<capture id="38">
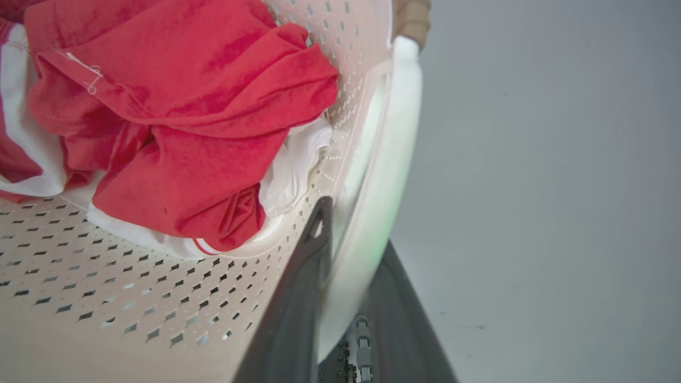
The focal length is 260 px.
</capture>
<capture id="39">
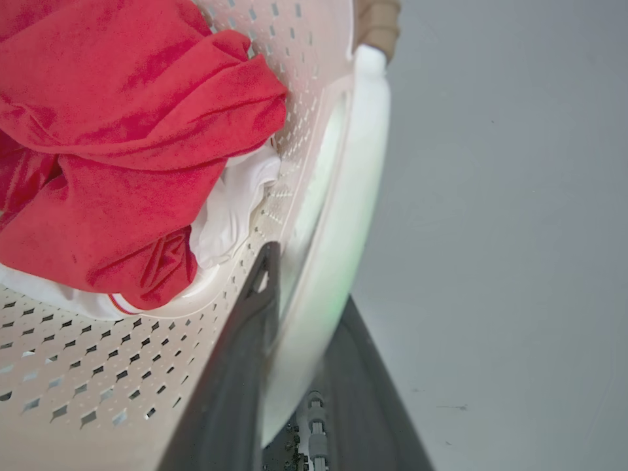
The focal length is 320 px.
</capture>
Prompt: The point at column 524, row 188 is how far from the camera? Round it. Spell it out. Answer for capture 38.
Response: thirteen inches

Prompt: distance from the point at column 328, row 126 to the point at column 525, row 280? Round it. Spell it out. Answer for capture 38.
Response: thirteen inches

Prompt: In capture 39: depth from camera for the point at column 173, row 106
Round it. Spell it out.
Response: six inches

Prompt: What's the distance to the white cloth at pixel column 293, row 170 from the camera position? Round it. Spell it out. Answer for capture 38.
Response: eight inches

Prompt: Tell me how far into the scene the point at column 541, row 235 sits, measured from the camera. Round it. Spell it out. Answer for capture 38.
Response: thirteen inches

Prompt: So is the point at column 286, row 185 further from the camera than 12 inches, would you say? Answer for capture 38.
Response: nope

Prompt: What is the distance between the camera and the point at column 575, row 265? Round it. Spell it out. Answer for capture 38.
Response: thirteen inches

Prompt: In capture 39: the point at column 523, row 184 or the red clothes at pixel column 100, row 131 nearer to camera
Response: the red clothes at pixel column 100, row 131

